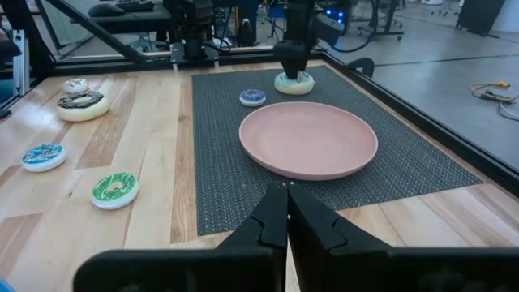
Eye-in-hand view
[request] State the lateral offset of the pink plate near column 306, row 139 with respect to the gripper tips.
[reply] 0.060 m right
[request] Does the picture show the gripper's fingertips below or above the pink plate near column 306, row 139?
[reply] below
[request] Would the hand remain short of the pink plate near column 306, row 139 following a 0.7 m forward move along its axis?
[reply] no
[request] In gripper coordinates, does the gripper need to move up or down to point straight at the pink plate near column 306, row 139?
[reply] down
